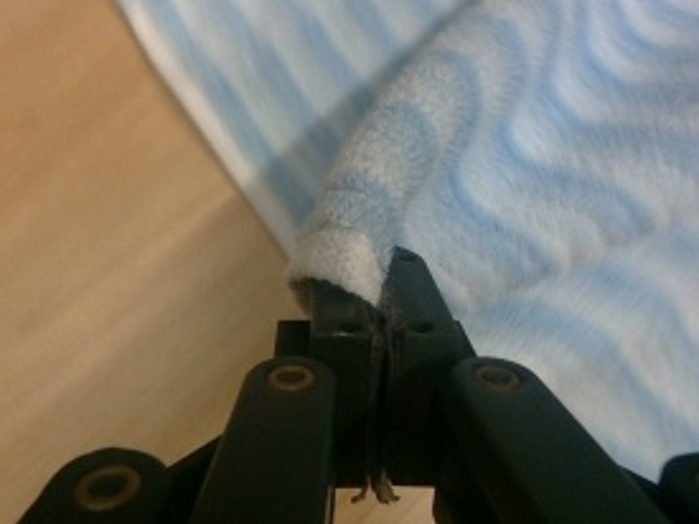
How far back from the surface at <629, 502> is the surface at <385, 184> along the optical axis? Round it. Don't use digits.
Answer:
Eight centimetres
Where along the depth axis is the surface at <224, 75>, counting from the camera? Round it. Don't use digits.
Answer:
Nineteen centimetres
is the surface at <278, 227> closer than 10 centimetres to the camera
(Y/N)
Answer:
N
